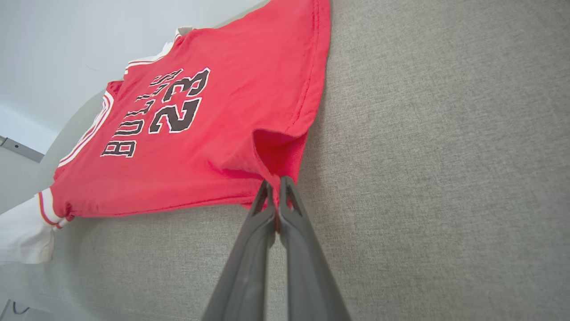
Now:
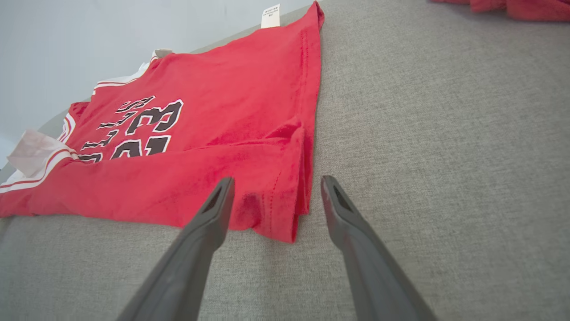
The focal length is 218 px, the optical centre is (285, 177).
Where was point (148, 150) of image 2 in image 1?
[184, 111]
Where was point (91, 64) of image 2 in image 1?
[117, 49]
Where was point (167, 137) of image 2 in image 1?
[199, 99]
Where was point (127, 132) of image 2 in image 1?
[163, 100]
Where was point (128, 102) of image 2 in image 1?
[159, 76]
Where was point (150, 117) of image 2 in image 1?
[182, 85]
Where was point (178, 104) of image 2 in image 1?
[205, 72]
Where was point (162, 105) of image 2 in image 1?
[191, 75]
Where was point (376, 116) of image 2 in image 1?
[378, 64]
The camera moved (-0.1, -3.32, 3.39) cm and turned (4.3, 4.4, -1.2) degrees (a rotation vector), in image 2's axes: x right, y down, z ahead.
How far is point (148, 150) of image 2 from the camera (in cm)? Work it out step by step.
Match in image 1: (184, 111)
Lens distortion: small
Corrected for the turn = (184, 111) rotated by (-4.3, -4.4, 1.2) degrees = (166, 124)
Parallax in y = 124 - 150 = -26 px
Pixels from centre = 124 - 177 = -53 px
Depth = (focal length * move down - pixels from centre * move ahead) / parallax = (218 * (-3.32) - (-53) * 3.39) / (-26) = (-723.76 - (-179.67)) / (-26) = -544.09 / (-26) = 20.9 cm
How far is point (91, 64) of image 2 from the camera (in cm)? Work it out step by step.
Match in image 1: (117, 49)
Lens distortion: too large to triangulate
Estimated depth ~ 59.2 cm
